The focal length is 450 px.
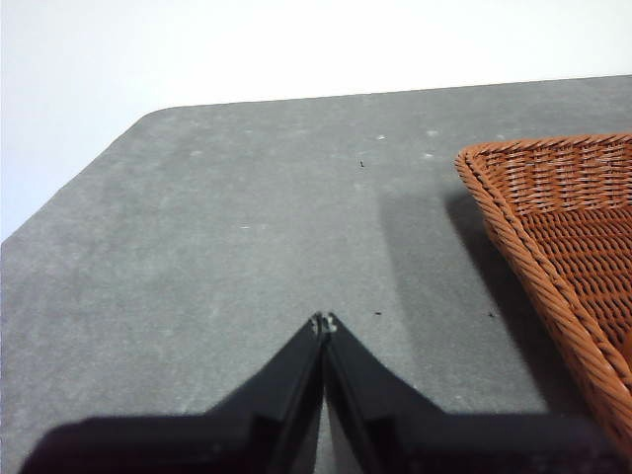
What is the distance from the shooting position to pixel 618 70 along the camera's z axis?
0.72m

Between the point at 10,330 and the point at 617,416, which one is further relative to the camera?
the point at 10,330

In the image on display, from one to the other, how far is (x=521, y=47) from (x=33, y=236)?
2.302ft

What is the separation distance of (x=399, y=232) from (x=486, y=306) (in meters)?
0.10

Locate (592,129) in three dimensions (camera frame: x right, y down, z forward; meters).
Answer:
(0.319, -0.128, 0.535)

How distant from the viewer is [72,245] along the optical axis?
399mm

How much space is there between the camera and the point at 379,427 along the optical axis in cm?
6.5

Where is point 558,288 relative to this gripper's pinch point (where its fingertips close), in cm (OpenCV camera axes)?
(11.4, -0.2, 8.6)

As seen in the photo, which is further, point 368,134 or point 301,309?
point 368,134

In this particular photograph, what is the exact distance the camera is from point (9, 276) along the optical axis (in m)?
0.36

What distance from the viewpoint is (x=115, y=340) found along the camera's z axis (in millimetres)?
298

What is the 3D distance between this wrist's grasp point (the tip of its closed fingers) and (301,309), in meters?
0.18

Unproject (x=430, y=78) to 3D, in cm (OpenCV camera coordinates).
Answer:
(17.0, -25.4, 71.6)

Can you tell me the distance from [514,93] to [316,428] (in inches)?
26.82

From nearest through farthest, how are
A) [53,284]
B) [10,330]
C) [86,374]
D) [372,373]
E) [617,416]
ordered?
[372,373]
[617,416]
[86,374]
[10,330]
[53,284]

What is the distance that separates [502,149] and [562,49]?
0.46 m

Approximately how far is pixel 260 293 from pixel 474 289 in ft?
0.50

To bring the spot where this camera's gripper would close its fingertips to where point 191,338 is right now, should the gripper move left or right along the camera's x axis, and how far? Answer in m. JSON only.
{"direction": "left", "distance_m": 0.086}

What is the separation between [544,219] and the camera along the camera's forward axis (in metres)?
0.36

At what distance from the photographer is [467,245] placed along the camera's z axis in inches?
14.12

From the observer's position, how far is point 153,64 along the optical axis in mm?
699

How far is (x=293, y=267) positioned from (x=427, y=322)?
0.11m

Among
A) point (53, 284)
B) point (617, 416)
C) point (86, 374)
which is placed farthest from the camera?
point (53, 284)

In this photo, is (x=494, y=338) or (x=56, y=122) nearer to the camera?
(x=494, y=338)

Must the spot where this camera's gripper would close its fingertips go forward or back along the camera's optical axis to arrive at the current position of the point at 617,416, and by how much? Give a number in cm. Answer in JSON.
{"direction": "forward", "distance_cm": 3.5}

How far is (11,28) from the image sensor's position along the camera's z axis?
2.178ft

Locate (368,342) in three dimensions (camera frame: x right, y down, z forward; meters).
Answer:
(0.028, 0.066, 0.281)
